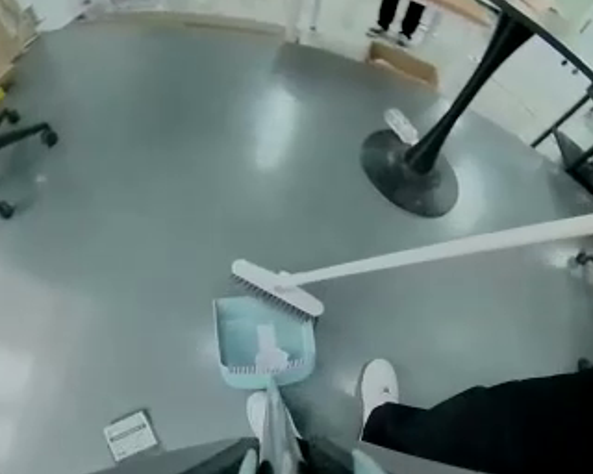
Between the surface at 65,297 and the surface at 312,162, which is nearer the lens? Tell me briefly. The closer one is the surface at 65,297.
camera to the surface at 164,324 distance pls
Tell me briefly. 27.6 inches from the camera.
I'm wondering how far the surface at 65,297 is from the surface at 504,115. Tell me briefly. It comes to 144.2 inches.
Where along the depth axis is the surface at 504,115, counting from the camera? Tell me briefly. Somewhere near 99.3 inches.
Need depth of the surface at 404,187 from the camera. Tell me briefly. I'd say 42.4 inches.
Distance from camera to the surface at 106,271: does it exceed 23 inches? Return a boolean. True
